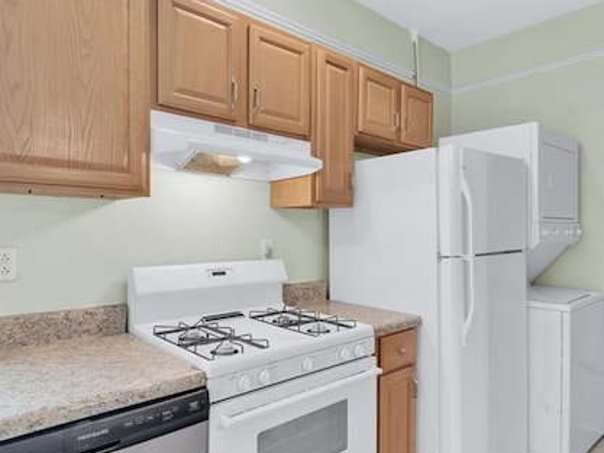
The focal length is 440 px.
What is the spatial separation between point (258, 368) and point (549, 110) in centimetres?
279

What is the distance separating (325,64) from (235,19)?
546mm

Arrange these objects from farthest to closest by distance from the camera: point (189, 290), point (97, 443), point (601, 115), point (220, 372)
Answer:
point (601, 115) → point (189, 290) → point (220, 372) → point (97, 443)

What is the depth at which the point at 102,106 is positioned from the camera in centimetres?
145

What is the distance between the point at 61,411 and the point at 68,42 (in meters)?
1.09

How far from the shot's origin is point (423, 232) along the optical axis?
2.08 m

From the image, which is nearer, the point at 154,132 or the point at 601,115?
the point at 154,132

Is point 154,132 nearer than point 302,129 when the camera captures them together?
Yes

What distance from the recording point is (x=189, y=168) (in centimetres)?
200

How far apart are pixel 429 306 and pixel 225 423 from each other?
1142mm

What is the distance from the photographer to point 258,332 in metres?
1.75

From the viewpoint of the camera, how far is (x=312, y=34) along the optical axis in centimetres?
257

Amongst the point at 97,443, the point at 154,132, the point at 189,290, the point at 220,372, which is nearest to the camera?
the point at 97,443

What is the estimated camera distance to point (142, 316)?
5.79ft

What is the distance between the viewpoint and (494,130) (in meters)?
2.73

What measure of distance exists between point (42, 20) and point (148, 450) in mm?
1294

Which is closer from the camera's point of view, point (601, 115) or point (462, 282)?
point (462, 282)

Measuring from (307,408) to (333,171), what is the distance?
1.17 metres

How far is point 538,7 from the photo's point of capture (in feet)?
9.73

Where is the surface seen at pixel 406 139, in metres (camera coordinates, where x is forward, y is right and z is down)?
(2.74, 0.63, -0.53)

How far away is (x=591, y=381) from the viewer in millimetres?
2644

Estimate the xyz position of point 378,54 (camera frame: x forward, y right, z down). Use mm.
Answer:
(2987, 505, -1138)

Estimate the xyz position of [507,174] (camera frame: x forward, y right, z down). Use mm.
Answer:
(2340, 1063, -267)
